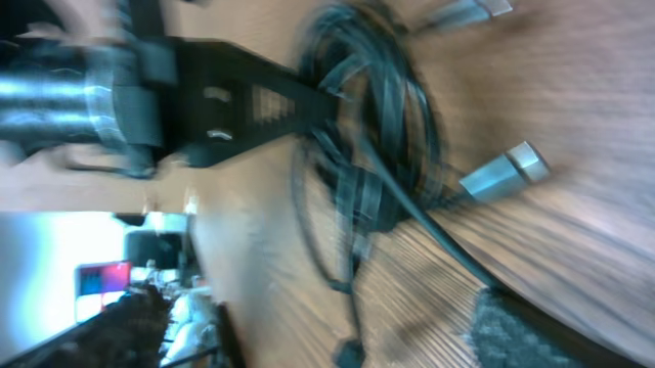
Q1. What does the silver-tipped plug seen at (x=517, y=169) measure across?
A1. 1.7 centimeters

